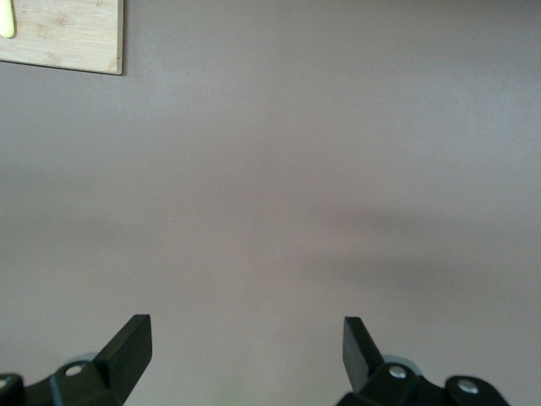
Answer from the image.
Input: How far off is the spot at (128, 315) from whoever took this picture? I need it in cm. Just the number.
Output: 58.9
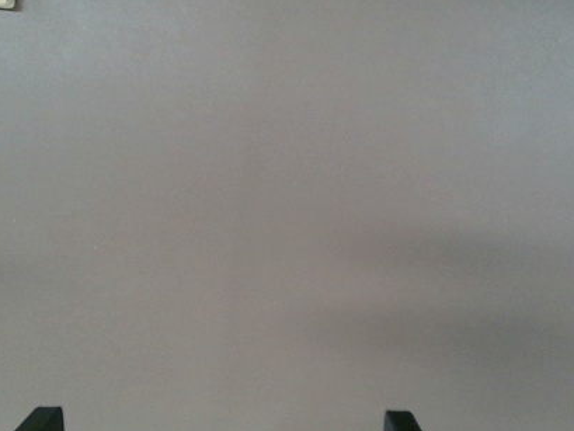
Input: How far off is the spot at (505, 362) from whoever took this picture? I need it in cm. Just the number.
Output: 57.0
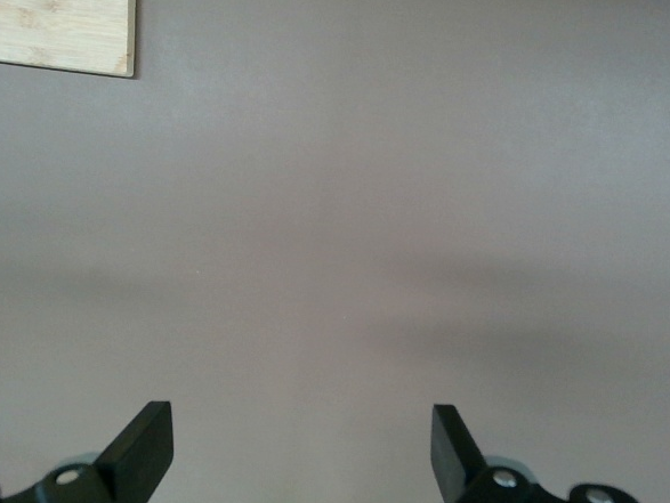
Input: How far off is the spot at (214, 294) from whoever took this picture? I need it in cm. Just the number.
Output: 55.3
